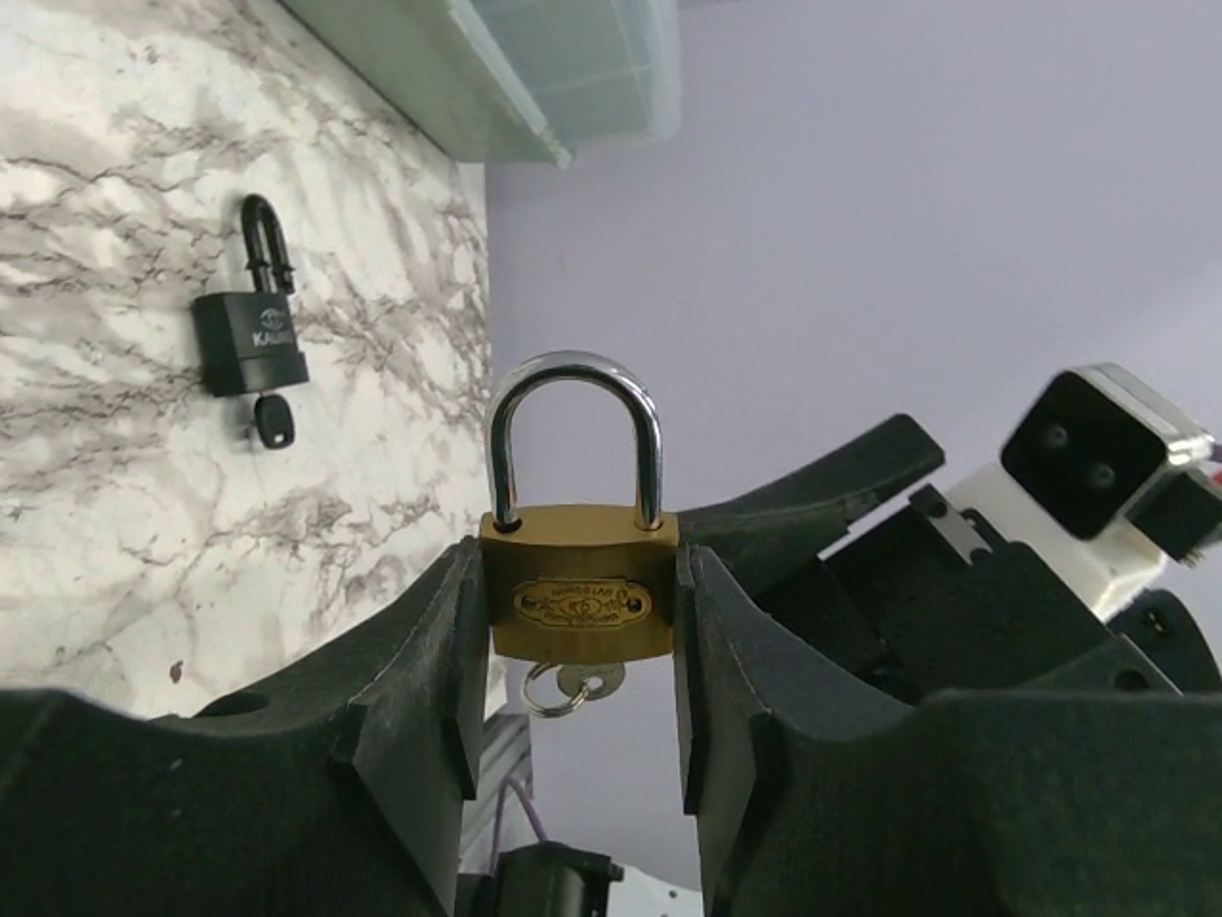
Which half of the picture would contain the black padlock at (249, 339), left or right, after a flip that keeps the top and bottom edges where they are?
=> right
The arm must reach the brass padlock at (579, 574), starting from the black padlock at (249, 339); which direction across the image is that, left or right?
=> right
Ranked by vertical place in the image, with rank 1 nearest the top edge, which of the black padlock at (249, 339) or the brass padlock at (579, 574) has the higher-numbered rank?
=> the brass padlock
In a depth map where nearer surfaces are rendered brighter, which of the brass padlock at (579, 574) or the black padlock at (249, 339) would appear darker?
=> the black padlock
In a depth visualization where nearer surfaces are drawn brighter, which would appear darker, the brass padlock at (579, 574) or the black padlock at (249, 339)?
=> the black padlock
